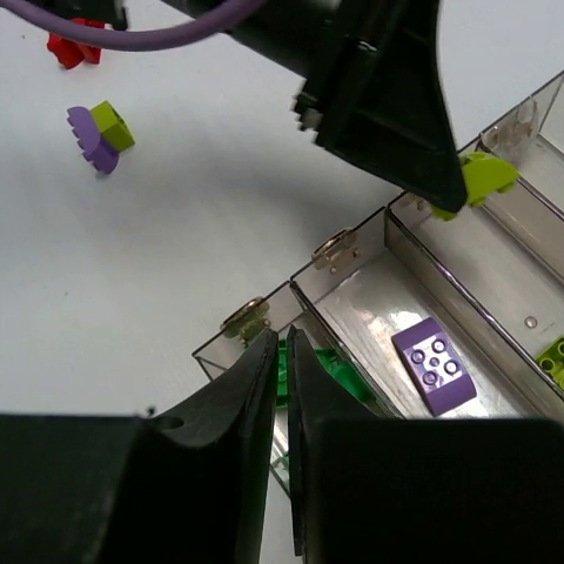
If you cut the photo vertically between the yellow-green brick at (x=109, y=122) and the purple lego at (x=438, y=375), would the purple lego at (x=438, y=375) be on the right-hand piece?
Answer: Yes
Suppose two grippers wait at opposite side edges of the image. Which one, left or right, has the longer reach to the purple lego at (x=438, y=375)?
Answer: Left
